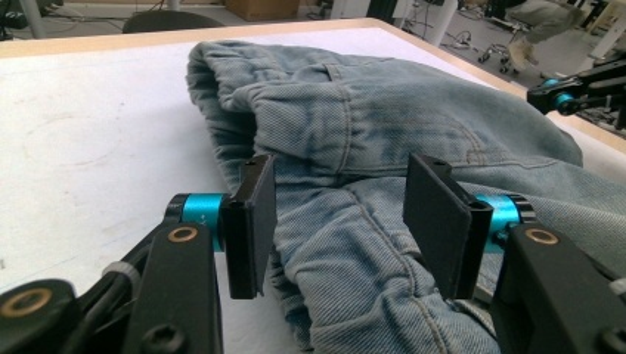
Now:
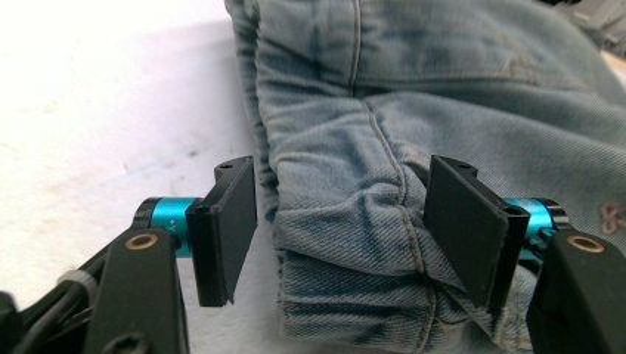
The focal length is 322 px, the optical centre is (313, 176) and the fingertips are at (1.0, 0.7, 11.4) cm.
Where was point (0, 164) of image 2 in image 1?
[64, 208]
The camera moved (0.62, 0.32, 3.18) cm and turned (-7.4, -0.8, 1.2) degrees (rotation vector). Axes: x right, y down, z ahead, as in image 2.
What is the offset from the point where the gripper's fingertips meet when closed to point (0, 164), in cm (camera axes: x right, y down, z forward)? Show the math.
Match in image 1: (64, 208)
Lens distortion: small
Without the rotation = (64, 208) rotated by (7.4, 0.8, -1.2) degrees = (73, 171)
Parallax in x = 73 - 0 = 73 px
Pixels from centre = 73 - 313 = -240 px
Depth = (focal length * move right - pixels from centre * move ahead) / parallax = (322 * 0.62 - (-240) * 3.18) / 73 = (199.64 - (-763.2)) / 73 = 962.84 / 73 = 13.2 cm
Right of the camera = (x - centre x) * depth / focal length = (0 - 313) * 13.2 / 322 = -12.8 cm
Down from the camera = (y - centre y) * depth / focal length = (164 - 176) * 13.2 / 322 = -0.5 cm
From the fingertips = (right, down, depth) - fingertips = (-12.8, -0.5, 13.2) - (1.0, 0.7, 11.4) = (-13.8, -1.2, 1.8) cm
Between the fingers? no
